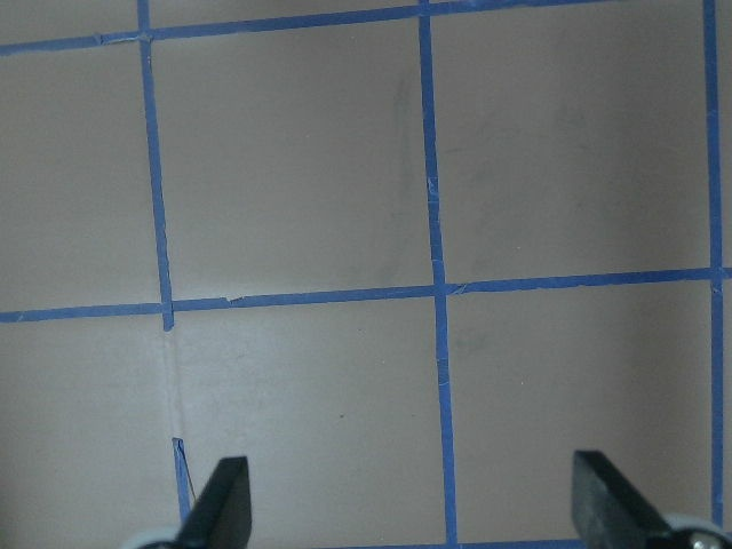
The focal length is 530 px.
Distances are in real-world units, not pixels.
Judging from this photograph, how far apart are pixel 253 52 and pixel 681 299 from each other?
426 millimetres

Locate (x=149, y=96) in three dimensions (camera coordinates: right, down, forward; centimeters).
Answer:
(-19.2, -15.6, 46.5)

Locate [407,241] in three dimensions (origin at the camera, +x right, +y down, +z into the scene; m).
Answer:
(0.034, -0.029, 0.466)

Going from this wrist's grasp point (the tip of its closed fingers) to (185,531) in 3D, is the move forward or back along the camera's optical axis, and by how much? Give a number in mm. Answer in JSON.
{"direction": "back", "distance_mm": 50}

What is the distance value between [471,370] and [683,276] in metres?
0.199

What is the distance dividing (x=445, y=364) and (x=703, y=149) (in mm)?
285

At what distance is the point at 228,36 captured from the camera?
457 mm

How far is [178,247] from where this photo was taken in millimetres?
476

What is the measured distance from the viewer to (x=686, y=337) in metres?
0.462

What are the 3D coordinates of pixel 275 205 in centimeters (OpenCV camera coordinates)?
(-8.2, -6.1, 46.8)

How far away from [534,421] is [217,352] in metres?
0.291

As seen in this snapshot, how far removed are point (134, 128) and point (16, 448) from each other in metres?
0.322

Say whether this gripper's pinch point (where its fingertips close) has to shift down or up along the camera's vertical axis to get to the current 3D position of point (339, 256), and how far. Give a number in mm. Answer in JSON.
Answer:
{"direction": "up", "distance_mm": 73}

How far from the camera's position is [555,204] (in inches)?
18.00

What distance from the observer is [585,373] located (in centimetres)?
46.9

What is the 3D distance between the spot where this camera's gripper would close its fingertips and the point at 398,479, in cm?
35.0

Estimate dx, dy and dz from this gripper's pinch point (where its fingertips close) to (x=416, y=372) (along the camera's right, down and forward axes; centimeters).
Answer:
(3.2, 3.0, 31.6)

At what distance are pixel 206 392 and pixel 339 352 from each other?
0.420ft

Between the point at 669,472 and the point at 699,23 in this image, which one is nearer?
the point at 699,23

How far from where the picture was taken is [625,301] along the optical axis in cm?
46.2

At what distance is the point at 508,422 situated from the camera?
47.6 centimetres

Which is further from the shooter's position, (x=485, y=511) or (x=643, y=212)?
(x=485, y=511)

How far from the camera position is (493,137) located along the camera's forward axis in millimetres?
454

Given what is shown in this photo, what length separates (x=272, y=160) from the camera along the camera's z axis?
0.465 meters

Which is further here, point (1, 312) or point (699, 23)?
point (1, 312)
